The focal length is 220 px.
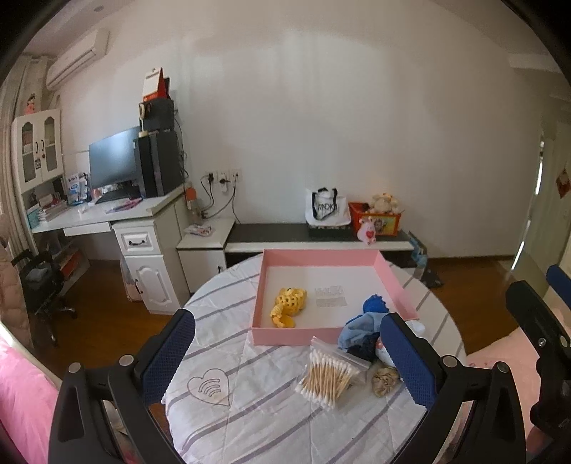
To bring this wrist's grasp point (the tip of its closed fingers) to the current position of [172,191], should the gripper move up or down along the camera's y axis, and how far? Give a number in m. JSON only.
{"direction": "up", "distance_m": 0.475}

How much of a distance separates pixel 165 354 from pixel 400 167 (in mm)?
1915

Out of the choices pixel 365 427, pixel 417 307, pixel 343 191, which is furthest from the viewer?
pixel 343 191

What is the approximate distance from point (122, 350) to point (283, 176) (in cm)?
178.3

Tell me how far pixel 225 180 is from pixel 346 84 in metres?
1.169

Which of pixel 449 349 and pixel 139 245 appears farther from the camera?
pixel 139 245

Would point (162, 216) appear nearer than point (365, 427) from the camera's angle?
No

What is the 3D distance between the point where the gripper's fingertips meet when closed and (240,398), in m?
0.304

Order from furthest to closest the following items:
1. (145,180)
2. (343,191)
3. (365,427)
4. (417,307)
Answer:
(343,191) → (145,180) → (417,307) → (365,427)

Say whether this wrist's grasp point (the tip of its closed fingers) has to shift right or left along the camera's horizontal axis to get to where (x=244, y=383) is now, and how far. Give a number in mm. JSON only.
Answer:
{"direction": "left", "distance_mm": 69}

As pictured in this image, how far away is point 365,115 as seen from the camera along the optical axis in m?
1.366

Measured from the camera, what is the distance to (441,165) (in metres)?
1.508

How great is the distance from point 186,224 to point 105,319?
3.742 ft

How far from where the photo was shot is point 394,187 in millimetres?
1647

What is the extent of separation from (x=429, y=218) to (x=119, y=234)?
248.8cm

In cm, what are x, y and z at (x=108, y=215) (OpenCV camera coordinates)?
(-116.4, -25.2, 116.7)

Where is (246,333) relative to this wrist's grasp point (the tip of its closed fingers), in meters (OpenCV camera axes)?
(-0.078, 0.132, 0.325)

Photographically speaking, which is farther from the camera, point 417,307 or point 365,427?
point 417,307

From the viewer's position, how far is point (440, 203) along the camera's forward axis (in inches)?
66.46

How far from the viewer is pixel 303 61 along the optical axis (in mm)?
1163

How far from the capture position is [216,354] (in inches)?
16.12

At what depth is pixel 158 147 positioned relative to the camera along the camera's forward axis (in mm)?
1211

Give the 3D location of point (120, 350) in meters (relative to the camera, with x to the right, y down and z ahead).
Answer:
(-1.203, 0.713, 1.247)

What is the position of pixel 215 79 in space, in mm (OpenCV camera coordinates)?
(-491, -1245, 1219)

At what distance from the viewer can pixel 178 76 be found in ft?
3.844

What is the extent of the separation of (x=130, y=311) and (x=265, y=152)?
5.638 ft

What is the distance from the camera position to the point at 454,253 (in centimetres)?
195.5
